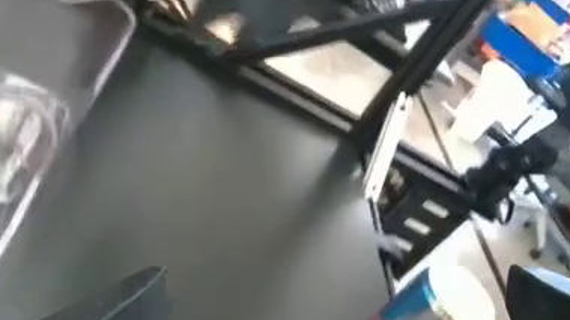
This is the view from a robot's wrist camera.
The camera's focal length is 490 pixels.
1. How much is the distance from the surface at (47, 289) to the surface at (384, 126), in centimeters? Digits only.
49.0
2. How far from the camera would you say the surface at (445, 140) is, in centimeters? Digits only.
373.8
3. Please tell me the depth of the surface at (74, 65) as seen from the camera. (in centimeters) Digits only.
49.5
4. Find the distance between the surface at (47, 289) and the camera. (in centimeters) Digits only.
30.2
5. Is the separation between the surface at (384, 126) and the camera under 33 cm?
No.
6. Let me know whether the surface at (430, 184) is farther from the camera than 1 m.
No.
